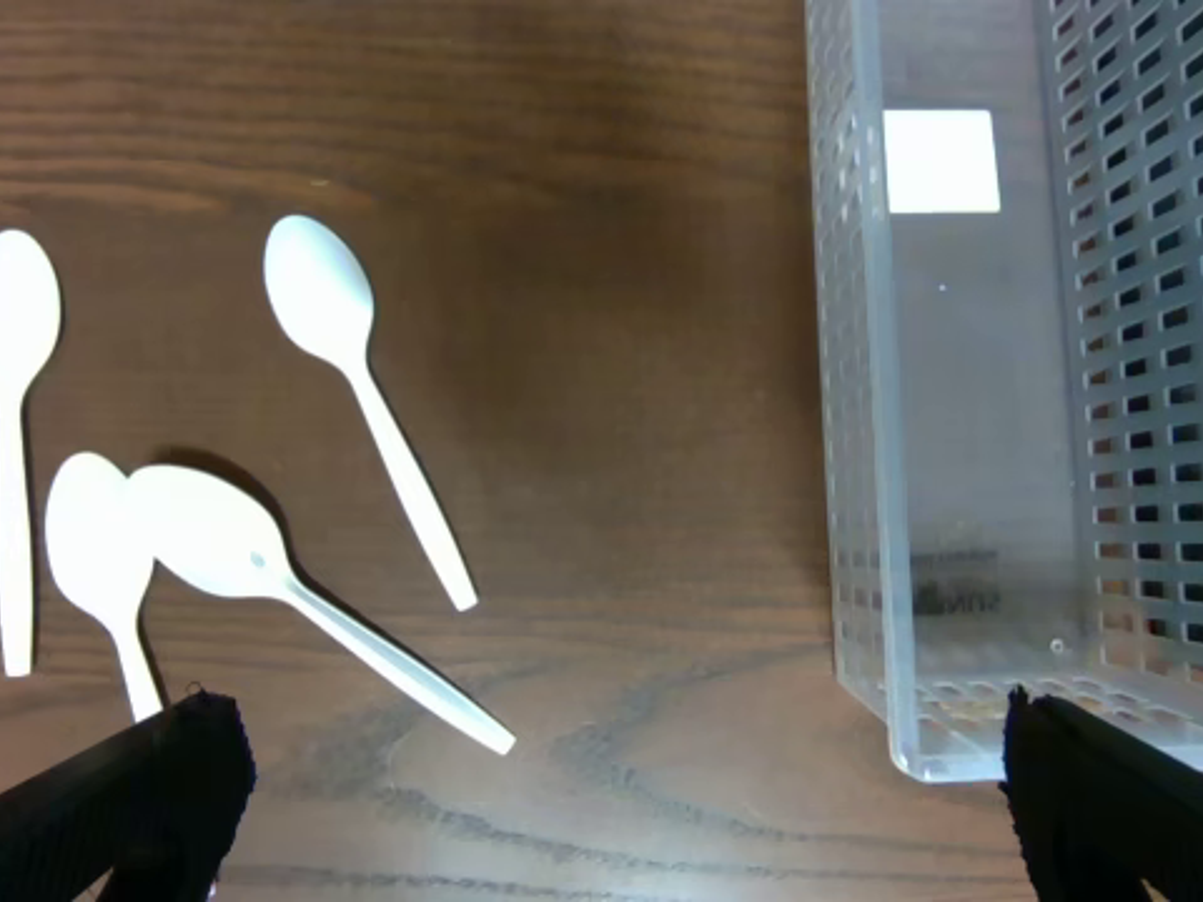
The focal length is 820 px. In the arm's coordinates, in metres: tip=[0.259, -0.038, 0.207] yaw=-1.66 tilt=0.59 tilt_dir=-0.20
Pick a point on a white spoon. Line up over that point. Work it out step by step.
White spoon: pixel (6, 316)
Spot straight below the gripper: (568, 613)
Error right in the image ≈ -0.217 m
Error up in the image ≈ 0.109 m
Image right, in the arm's axes = (cos(yaw), sin(yaw)) = (cos(-1.66), sin(-1.66)) = (-0.089, -0.996)
Image up, in the arm's axes = (-sin(yaw), cos(yaw)) = (0.996, -0.089)
Move = error right * image right + error up * image up = -0.217 * (-0.089, -0.996) + 0.109 * (0.996, -0.089) = (0.128, 0.206) m
Target = tip + move = (0.259, -0.038) + (0.128, 0.206) = (0.387, 0.168) m
Distance to move = sqrt(0.128^2 + 0.206^2) = 0.243 m
Lined up to begin with (within 0.02 m)? 0.243 >= 0.02, so no
